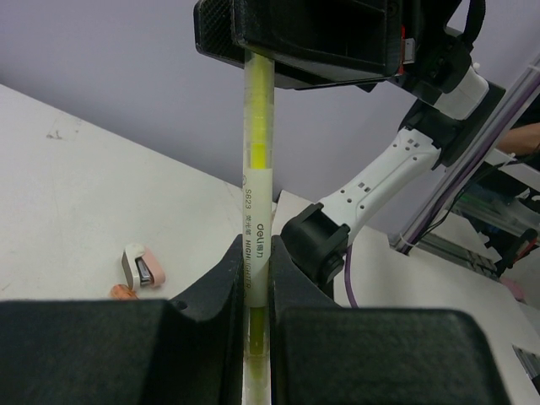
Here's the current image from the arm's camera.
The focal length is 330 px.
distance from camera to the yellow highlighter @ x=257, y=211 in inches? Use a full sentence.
Along the camera's viewing axis, the yellow highlighter @ x=257, y=211 is 4 inches out.

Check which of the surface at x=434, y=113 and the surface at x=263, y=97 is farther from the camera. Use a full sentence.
Comparing how far the surface at x=434, y=113 and the surface at x=263, y=97 are from the camera, the farther is the surface at x=434, y=113.

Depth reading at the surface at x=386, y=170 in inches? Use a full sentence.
Looking through the camera, the surface at x=386, y=170 is about 18 inches away.

